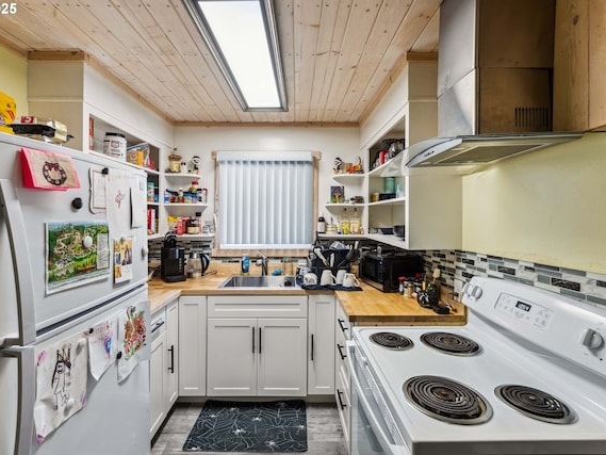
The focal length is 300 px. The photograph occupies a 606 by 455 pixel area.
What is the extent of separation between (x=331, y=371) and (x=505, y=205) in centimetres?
163

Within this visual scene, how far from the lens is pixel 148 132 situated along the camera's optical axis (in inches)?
99.0

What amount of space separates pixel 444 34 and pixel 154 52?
5.20 ft

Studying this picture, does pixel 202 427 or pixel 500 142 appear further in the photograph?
pixel 202 427

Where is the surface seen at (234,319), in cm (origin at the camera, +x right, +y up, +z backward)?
(-51, -69, -225)

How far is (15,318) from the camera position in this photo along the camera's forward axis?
2.53 feet

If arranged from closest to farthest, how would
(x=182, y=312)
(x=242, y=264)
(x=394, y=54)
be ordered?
(x=394, y=54), (x=182, y=312), (x=242, y=264)

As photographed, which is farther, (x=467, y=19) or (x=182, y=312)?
(x=182, y=312)

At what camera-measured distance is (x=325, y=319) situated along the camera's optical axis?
7.33 ft

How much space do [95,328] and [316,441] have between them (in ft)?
5.22

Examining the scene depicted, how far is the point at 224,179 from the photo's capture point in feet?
9.88

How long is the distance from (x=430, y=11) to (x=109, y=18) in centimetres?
157

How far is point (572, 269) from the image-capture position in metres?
1.08

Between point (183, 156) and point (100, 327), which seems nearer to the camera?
point (100, 327)

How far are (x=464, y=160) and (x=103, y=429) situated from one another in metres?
1.85

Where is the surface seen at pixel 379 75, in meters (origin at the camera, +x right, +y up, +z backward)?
(0.53, 1.05, -2.04)

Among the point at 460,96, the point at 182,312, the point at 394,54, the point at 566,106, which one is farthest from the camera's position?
the point at 182,312

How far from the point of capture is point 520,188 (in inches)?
53.4

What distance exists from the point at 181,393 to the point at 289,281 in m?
1.16

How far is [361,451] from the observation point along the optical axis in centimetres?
124

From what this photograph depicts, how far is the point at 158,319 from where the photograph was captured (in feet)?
6.31

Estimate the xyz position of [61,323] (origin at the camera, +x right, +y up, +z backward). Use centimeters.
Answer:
(-72, -29, -91)

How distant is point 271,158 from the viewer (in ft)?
9.74
